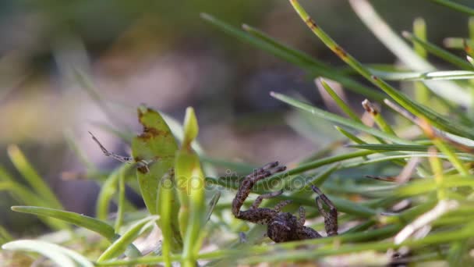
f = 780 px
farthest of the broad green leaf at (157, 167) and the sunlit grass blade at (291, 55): the sunlit grass blade
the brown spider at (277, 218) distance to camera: 7.7 centimeters
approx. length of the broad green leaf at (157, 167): 1.4 centimeters
